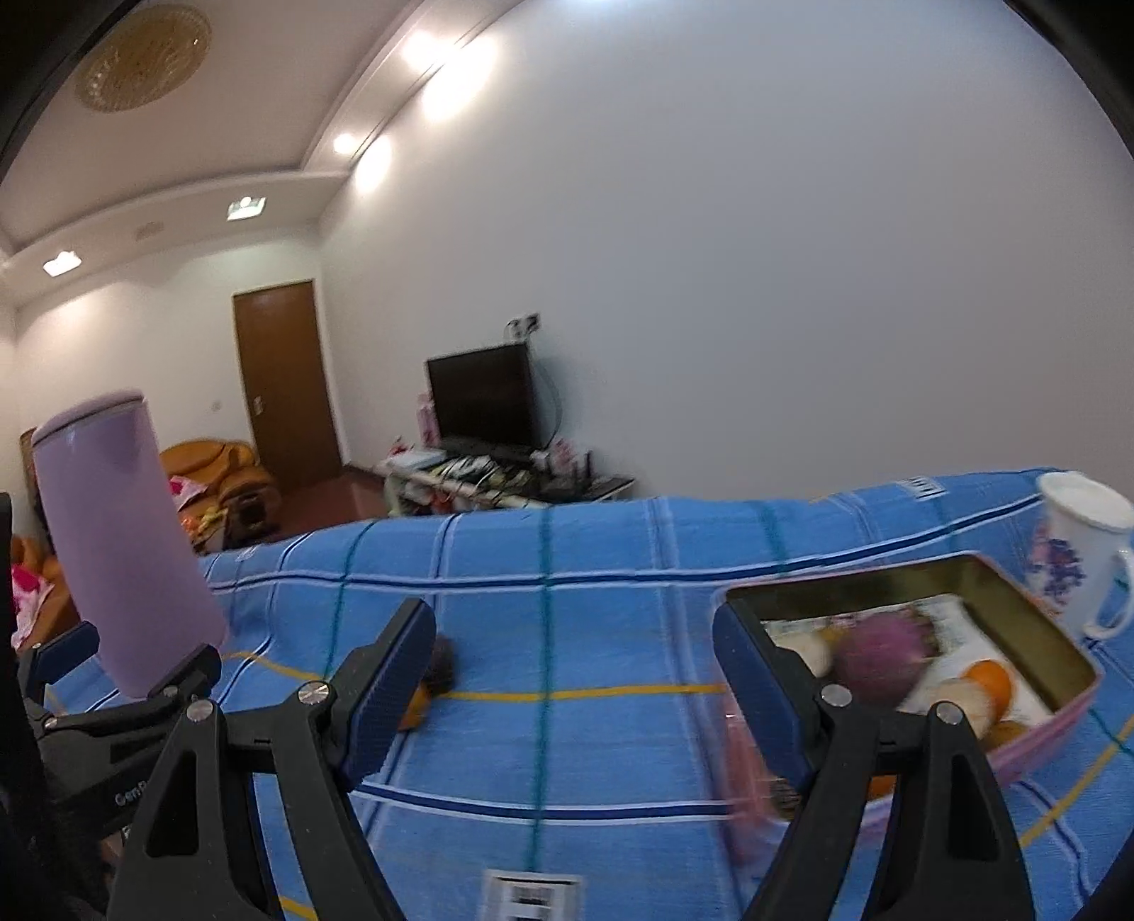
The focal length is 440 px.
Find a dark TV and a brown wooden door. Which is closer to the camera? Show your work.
Dark TV: pixel (482, 396), depth ≈ 187.2 cm
Brown wooden door: pixel (286, 382), depth ≈ 345.8 cm
Compare the depths: 187.2 < 345.8
Closer to the camera: dark TV
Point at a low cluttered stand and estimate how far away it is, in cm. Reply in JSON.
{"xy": [495, 482], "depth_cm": 166.9}
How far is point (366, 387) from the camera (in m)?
3.168
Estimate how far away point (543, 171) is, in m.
1.422
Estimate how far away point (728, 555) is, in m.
0.273
